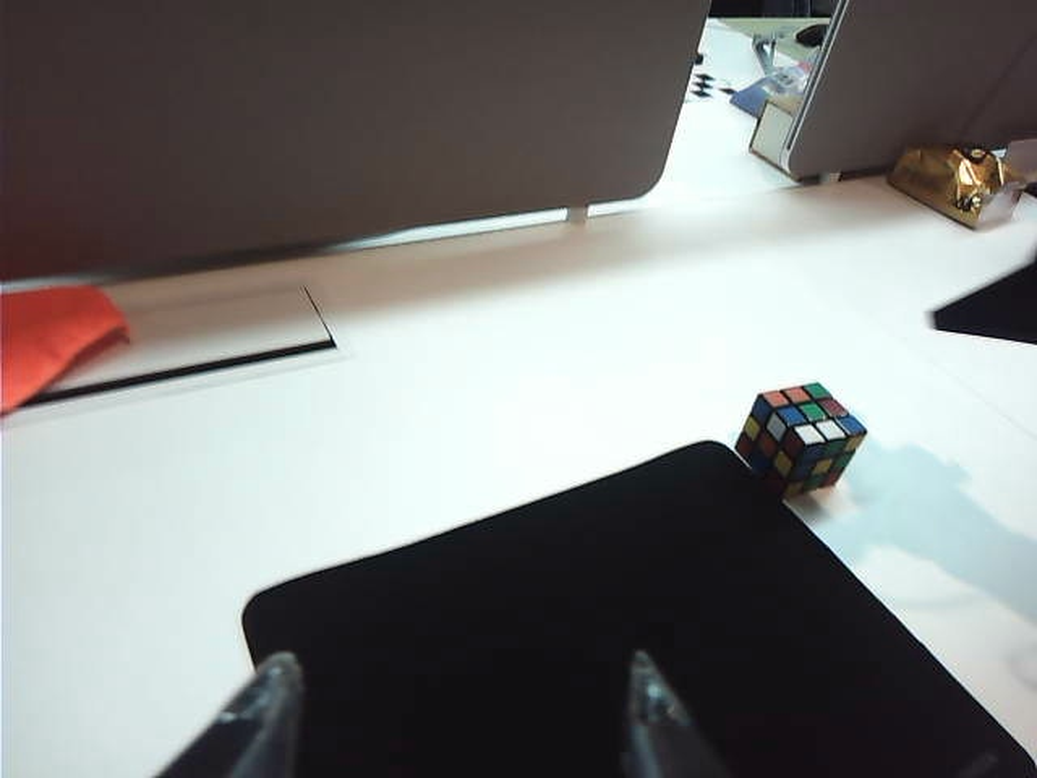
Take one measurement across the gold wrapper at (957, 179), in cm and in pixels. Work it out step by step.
Physical size ≈ 8.9 cm
Opposite edges: (940, 213), (972, 150)
Size in the image = √((972 - 940)² + (213 - 150)²) = 71 px
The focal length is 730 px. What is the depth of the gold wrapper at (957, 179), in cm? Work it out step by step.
Distance from the camera = focal length × physical size / size in the image = 730 × 8.9 / 71 = 91.5 cm
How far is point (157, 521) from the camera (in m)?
0.456
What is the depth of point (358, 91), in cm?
59.8
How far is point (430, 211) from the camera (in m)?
0.714
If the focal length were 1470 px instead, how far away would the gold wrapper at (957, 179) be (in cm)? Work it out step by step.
Distance from the camera = focal length × physical size / size in the image = 1470 × 8.9 / 71 = 184.3 cm
